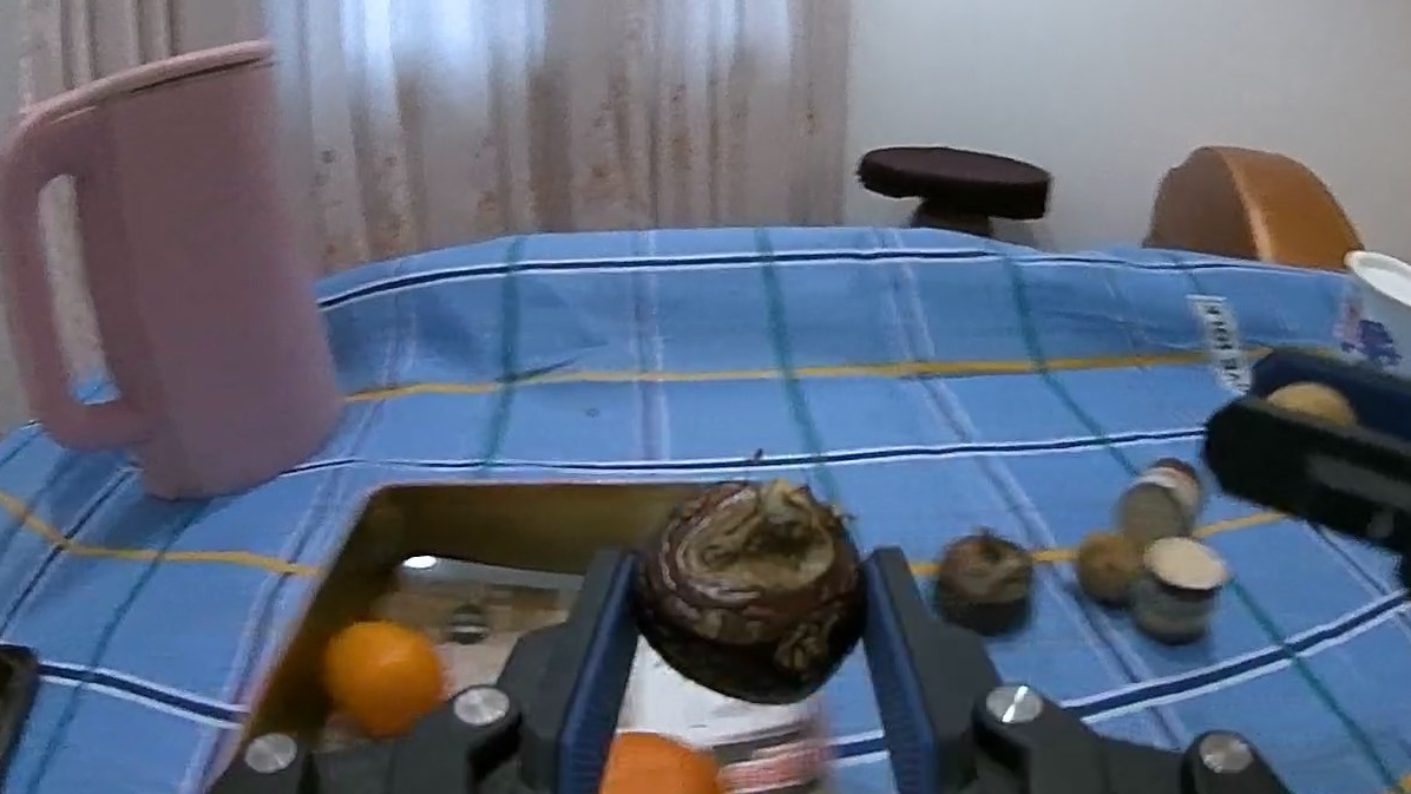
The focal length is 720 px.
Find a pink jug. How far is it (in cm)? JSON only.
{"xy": [222, 371], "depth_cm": 27.9}
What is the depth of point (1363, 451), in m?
0.085
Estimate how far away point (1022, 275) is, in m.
0.429
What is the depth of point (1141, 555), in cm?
23.8
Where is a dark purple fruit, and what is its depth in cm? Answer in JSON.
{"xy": [753, 599], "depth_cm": 10.4}
